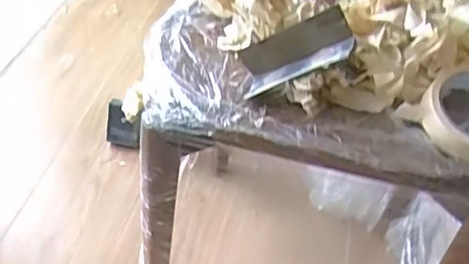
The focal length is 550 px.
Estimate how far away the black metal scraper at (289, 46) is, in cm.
55.8
